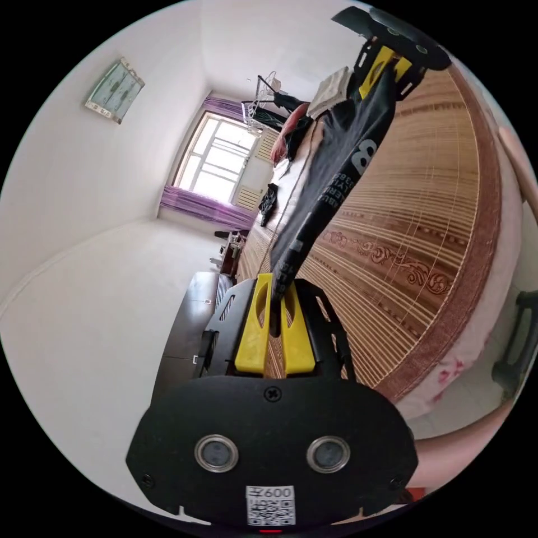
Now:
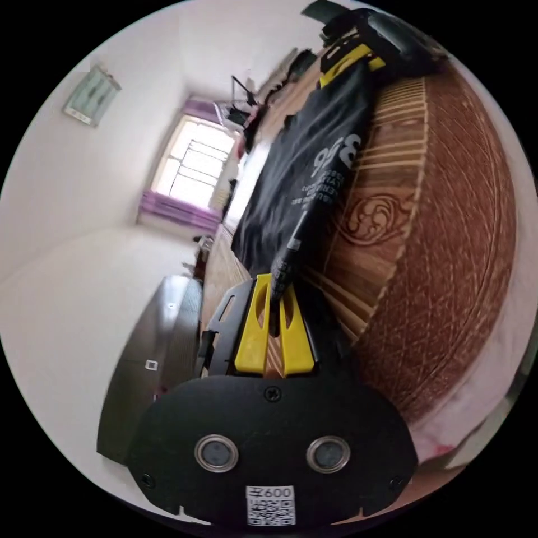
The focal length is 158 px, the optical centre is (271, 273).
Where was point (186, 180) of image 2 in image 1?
[209, 176]
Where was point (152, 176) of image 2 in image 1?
[174, 172]
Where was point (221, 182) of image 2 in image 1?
[242, 179]
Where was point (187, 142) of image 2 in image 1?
[209, 139]
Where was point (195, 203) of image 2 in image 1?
[217, 198]
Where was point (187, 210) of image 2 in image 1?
[210, 206]
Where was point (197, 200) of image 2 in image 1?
[219, 196]
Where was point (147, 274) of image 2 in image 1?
[175, 269]
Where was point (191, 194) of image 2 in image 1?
[213, 190]
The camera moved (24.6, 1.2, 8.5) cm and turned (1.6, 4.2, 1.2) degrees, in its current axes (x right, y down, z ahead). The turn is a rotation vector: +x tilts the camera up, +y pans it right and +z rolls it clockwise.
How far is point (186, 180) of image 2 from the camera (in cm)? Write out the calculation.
Same point in image 1: (209, 176)
Lens distortion: too large to triangulate
Depth by eye ≈ 313.6 cm
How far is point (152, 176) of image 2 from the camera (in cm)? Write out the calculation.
Same point in image 1: (174, 172)
Lens distortion: too large to triangulate
Depth by eye ≈ 272.9 cm
